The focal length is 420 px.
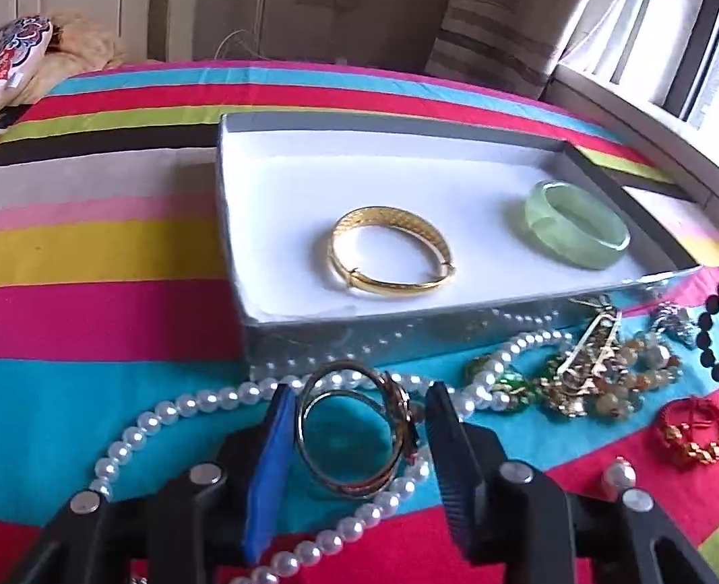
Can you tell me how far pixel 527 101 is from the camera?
0.55 meters

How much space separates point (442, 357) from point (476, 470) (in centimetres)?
9.2

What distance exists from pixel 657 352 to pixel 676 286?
0.07 meters

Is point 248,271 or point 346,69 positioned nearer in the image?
point 248,271

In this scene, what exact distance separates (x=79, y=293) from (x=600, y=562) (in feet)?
0.67

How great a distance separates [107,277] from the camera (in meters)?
0.17

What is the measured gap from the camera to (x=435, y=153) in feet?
0.97

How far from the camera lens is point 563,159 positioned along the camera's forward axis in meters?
0.33

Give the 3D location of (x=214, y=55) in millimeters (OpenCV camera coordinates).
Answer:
(-378, -616, 914)

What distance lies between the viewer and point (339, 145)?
0.885 feet

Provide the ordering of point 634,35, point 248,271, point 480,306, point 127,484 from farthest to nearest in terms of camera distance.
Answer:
point 634,35 > point 248,271 > point 480,306 > point 127,484

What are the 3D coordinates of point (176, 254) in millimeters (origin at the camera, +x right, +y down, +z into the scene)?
(-87, -18, 183)

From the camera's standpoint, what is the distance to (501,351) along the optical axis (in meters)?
0.16

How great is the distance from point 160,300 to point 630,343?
0.759 ft

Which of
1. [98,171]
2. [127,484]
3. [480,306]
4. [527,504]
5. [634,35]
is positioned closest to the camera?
[527,504]

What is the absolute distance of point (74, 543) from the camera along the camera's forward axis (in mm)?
50

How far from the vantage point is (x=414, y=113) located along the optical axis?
1.256 feet

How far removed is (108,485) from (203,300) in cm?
8.7

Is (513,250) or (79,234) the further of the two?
(513,250)

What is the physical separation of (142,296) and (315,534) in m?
0.12

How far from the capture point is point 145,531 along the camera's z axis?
0.06 metres

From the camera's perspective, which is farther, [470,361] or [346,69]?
[346,69]

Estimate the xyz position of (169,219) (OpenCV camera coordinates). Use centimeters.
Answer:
(-10.0, -3.8, 20.2)
